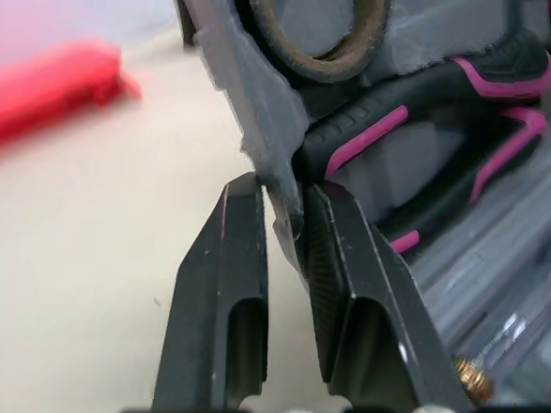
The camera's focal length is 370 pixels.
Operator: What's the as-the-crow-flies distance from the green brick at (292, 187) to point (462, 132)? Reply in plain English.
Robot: This image doesn't seem to have a green brick in it.
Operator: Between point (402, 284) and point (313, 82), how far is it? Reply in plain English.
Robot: Just about 2.0 inches.
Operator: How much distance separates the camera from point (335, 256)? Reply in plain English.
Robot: Roughly 2.5 inches.
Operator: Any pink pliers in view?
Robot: Yep
